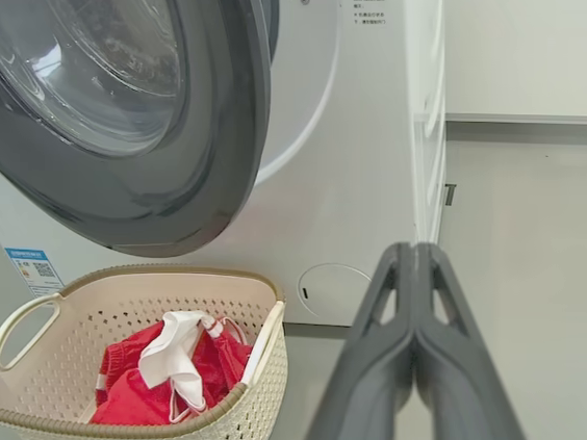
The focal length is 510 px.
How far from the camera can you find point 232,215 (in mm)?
437

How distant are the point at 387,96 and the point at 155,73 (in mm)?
251

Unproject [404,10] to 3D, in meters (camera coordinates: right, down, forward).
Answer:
(0.093, -0.178, 0.426)

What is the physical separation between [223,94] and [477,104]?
2.841 feet

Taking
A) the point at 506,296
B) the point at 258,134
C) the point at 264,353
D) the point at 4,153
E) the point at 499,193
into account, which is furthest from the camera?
the point at 499,193

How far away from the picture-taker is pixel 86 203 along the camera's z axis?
571mm

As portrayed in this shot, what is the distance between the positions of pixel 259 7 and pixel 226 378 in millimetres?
378

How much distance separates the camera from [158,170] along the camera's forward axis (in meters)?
0.486

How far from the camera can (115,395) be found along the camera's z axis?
569 mm

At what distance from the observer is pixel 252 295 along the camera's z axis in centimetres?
63.7

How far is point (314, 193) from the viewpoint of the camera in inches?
22.36

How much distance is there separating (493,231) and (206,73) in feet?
2.103

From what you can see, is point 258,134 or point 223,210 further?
point 223,210

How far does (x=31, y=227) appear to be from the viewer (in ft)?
2.410

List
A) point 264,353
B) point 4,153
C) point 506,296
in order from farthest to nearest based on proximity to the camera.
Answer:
point 506,296 → point 4,153 → point 264,353

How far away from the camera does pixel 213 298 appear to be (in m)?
0.665

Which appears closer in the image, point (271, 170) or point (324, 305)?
point (271, 170)

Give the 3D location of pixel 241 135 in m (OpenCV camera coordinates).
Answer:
(-0.035, -0.059, 0.374)

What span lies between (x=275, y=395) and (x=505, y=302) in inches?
14.02

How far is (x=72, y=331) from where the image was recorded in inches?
26.04

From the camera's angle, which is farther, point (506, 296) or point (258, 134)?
point (506, 296)

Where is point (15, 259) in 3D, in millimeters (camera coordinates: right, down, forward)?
(-377, 54, 784)

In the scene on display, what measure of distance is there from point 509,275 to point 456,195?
9.77 inches
